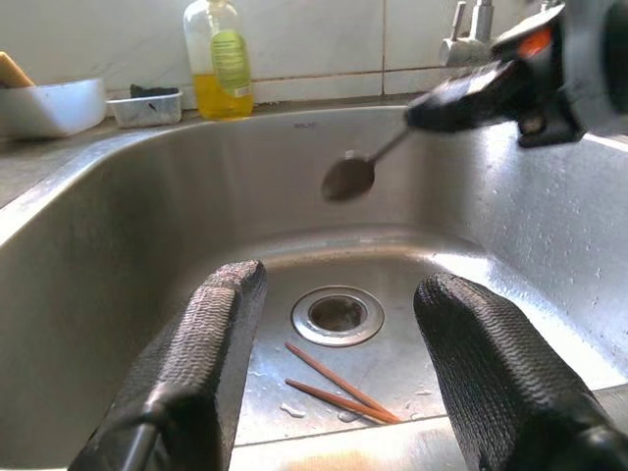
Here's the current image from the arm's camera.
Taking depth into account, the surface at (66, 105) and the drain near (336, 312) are 35.6cm apart.
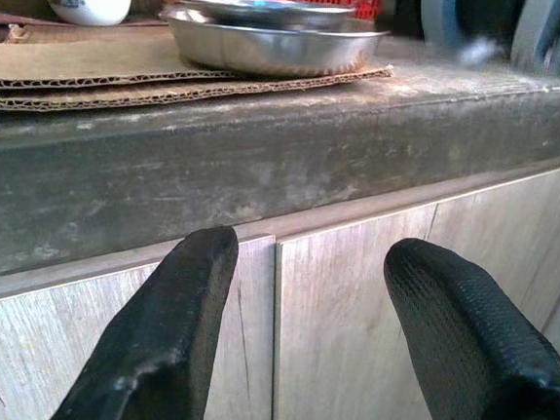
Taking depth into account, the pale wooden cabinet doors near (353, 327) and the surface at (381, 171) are 15.9cm apart.
